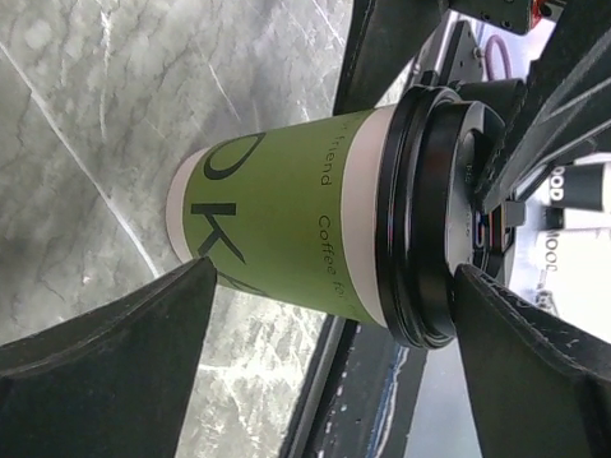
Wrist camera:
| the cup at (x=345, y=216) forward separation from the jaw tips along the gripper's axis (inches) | 0.5 |
